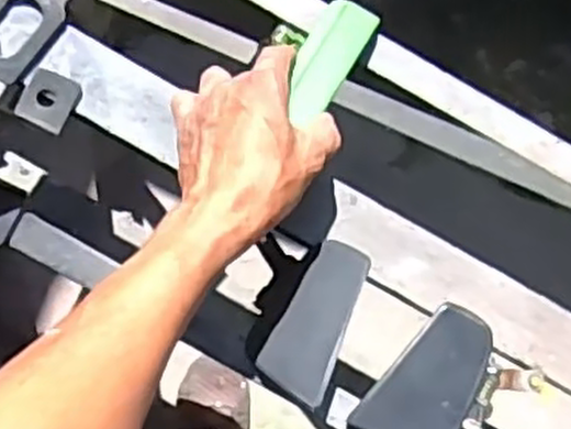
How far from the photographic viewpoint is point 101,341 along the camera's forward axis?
0.425 m

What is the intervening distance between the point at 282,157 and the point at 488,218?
101.8cm

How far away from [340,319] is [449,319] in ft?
0.277

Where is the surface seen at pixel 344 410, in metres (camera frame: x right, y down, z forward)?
(0.041, 0.138, 0.606)

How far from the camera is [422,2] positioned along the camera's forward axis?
5.002 ft

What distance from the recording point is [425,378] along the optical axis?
60.5 centimetres

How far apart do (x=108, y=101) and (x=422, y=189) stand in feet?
3.338

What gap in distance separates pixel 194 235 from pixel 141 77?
188 millimetres

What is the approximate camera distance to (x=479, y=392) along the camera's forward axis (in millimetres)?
614

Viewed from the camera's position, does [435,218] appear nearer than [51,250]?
No

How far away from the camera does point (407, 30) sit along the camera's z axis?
152.5 cm

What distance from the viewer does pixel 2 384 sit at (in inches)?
15.71

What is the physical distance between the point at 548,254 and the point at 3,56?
3.317 ft

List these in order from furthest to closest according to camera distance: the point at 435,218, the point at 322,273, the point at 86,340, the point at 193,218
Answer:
the point at 435,218 > the point at 322,273 > the point at 193,218 > the point at 86,340

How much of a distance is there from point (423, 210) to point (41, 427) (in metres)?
1.238

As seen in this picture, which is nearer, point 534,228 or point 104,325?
point 104,325

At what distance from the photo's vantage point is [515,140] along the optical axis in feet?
2.110

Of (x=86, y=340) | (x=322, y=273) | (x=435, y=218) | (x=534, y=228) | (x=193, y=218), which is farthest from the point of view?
(x=435, y=218)

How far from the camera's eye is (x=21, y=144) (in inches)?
51.98

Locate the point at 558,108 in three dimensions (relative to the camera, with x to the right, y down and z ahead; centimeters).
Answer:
(47.4, -18.4, 150.7)

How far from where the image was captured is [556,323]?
2.076 ft

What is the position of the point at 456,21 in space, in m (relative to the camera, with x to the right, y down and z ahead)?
(0.297, -0.335, 1.513)
